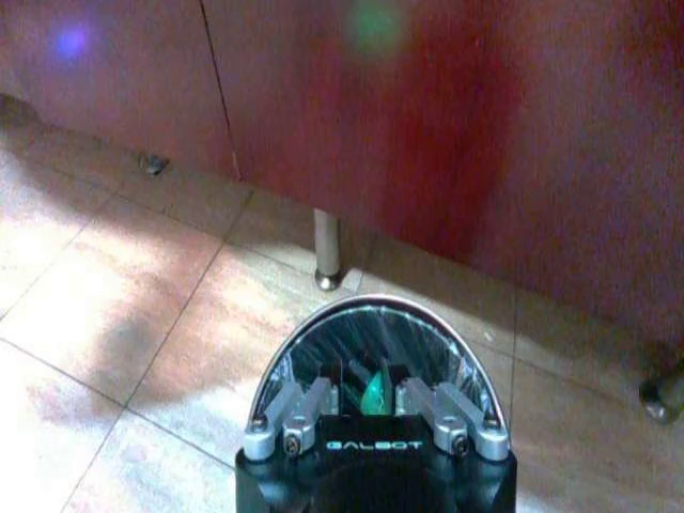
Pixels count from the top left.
> Need to know the nearer one: the surface at (129,465) or the surface at (144,355).
A. the surface at (144,355)
B. the surface at (129,465)
B
> how much further is the surface at (166,451) than the surface at (399,120) from the cam
A. 16.6 centimetres
B. 7.9 centimetres
C. 34.7 centimetres
D. 3.8 centimetres
A
> Tell me the depth offset from the surface at (587,274) to the surface at (208,252).
A. 34.7 centimetres
B. 17.4 centimetres
A
> I want to know how far the metal cabinet leg at (329,250) is from the camera.
A. 65.8 centimetres
B. 41.9 centimetres
C. 26.6 centimetres
A
> Guess how far the surface at (492,331) is from the lens.
A. 44.3 centimetres
B. 100.9 centimetres
C. 66.8 centimetres
D. 29.3 centimetres
C
